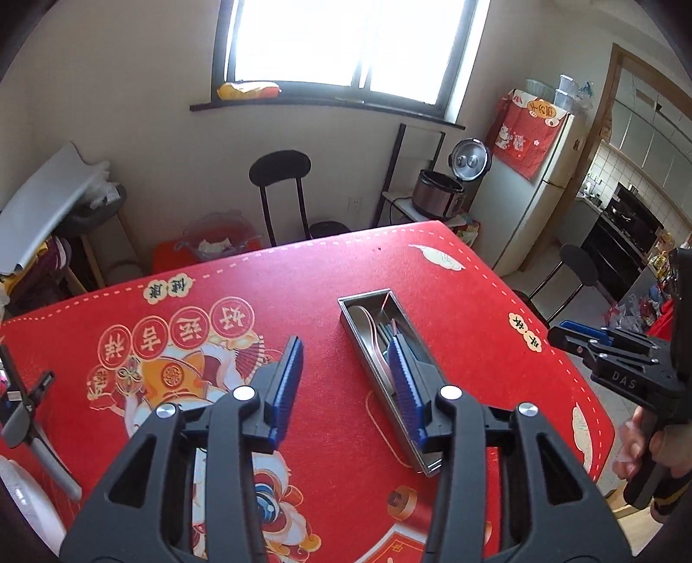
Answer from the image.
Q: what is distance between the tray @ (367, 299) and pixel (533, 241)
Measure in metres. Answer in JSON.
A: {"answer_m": 2.039}
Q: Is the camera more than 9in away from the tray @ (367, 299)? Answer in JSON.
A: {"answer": true}
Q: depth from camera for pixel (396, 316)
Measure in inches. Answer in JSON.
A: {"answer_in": 17.1}
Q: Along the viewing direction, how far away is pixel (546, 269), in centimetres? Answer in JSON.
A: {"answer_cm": 220.9}
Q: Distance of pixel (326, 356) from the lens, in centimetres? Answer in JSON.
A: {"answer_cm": 38.5}
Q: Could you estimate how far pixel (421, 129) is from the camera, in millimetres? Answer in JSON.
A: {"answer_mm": 1343}
